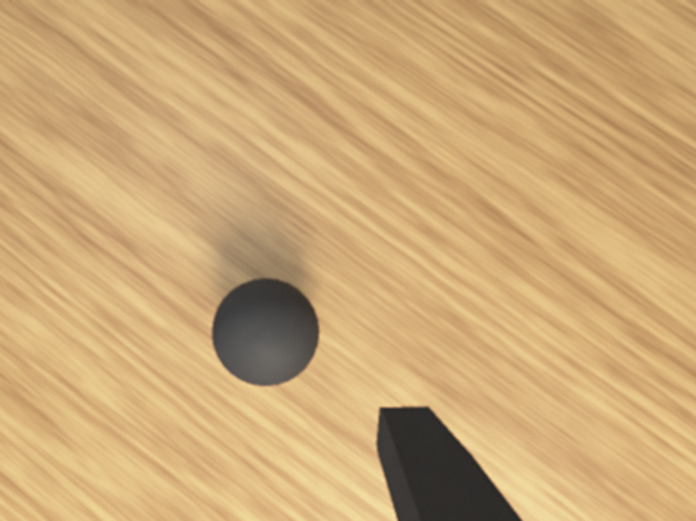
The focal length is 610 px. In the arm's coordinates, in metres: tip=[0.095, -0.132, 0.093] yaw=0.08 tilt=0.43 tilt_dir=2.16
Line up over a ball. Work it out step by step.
Ball: at (265, 332)
Where the gripper would land: (287, 325)
Error right in the picture ≈ -0.007 m
Error up in the picture ≈ -0.001 m
Picture right, in the arm's axes = (cos(yaw), sin(yaw)) = (cos(0.08), sin(0.08)) = (0.997, 0.080)
Picture up, in the arm's axes = (-sin(yaw), cos(yaw)) = (-0.080, 0.997)
Move = error right × picture right + error up × picture up = -0.007 × (0.997, 0.080) + (-0.001) × (-0.080, 0.997) = (-0.007, -0.002) m
Target = tip + move = (0.095, -0.132) + (-0.007, -0.002) = (0.088, -0.134) m
Distance to move = √((-0.007)² + (-0.002)²) = 0.007 m
Lined up before moving (within 0.02 m)? 0.007 < 0.02, so yes
